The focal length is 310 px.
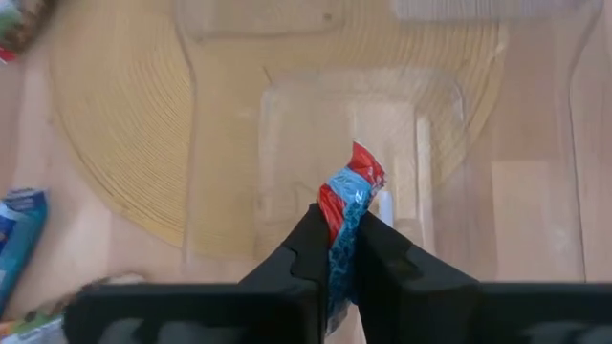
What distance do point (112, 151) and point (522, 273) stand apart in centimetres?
31.6

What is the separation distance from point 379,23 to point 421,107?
0.073m

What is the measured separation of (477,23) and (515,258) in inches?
6.63

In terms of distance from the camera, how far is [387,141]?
22.2 centimetres

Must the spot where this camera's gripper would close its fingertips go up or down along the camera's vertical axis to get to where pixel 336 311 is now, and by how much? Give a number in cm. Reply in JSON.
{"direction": "down", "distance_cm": 2.1}

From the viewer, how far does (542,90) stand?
21.3 cm

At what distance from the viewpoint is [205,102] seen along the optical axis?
0.245m

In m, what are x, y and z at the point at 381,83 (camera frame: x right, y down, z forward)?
(0.056, -0.065, 0.228)

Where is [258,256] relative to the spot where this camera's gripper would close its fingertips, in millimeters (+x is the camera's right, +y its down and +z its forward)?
(-45, 44, 114)

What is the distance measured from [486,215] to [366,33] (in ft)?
0.516

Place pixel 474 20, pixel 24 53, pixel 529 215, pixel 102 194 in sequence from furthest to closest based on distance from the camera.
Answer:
pixel 24 53 > pixel 102 194 > pixel 474 20 > pixel 529 215

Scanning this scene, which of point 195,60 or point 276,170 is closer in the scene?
point 276,170

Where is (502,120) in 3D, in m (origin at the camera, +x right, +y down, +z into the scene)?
(0.138, -0.035, 0.214)

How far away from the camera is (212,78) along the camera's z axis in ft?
0.809

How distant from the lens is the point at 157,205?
0.783ft

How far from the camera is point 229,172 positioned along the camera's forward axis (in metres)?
0.235

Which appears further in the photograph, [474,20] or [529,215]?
[474,20]

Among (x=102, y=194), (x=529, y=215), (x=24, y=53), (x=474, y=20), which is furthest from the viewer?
(x=24, y=53)

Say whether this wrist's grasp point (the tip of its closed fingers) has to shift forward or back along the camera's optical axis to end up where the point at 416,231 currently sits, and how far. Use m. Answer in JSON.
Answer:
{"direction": "forward", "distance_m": 0.102}

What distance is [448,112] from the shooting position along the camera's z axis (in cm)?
21.9

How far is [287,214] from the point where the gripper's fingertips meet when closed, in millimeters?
119

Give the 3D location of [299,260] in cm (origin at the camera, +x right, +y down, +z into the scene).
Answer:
(-0.1, 1.9, 6.6)

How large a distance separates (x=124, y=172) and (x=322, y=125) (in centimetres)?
16.3

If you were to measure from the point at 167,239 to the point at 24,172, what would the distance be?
14.6cm

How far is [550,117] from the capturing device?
210 millimetres

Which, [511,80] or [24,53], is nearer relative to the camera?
[511,80]

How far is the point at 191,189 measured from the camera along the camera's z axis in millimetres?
237
